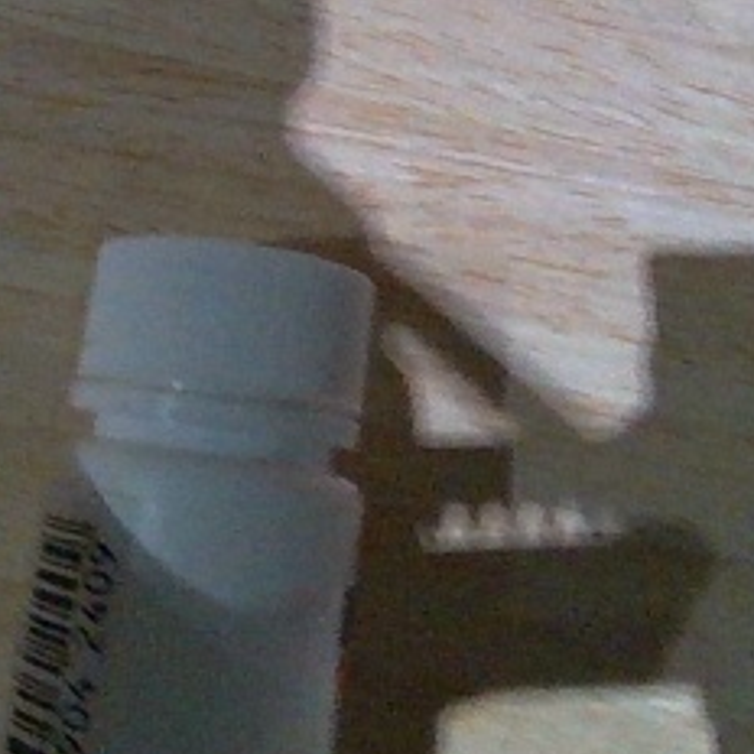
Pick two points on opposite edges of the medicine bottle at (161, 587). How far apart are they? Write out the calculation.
Real span ≈ 2.4 cm
Edges: (35, 569), (341, 613)
Apparent span = √((341 − 35)² + (613 − 569)²) = 309 px
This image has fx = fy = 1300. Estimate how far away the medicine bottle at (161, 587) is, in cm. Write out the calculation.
Distance from the camera = focal length × real span / apparent span = 1300 × 2.4 / 309 = 10.1 cm
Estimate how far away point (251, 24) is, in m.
0.143
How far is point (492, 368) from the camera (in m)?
0.135
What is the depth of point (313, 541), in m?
0.099
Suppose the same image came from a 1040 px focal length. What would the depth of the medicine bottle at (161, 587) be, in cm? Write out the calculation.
Distance from the camera = focal length × real span / apparent span = 1040 × 2.4 / 309 = 8.1 cm
